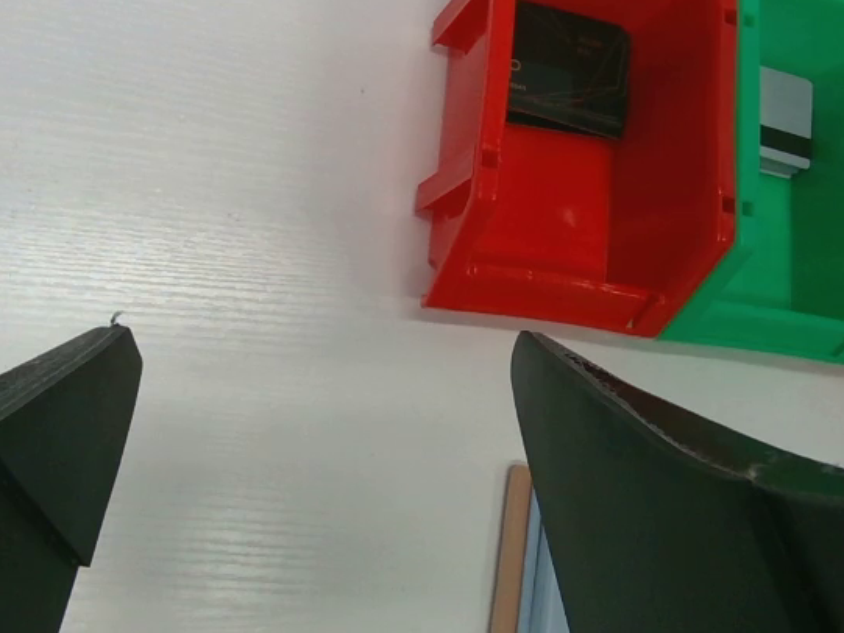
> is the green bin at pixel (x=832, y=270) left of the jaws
No
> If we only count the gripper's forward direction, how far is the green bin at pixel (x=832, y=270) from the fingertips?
Around 5.9 in
